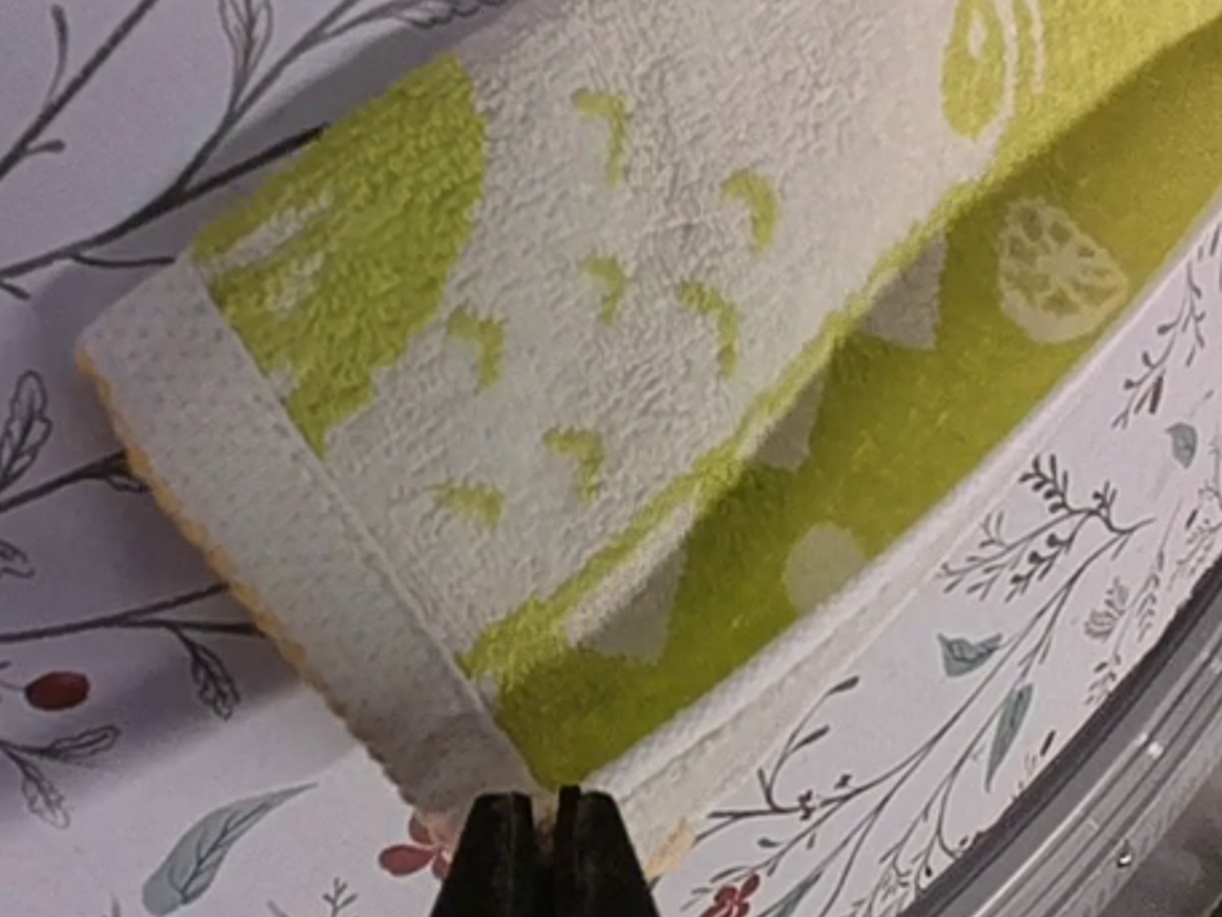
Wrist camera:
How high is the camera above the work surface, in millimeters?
~101 millimetres.

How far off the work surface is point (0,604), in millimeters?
~0 millimetres.

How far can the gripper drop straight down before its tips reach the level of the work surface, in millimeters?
~31 millimetres.

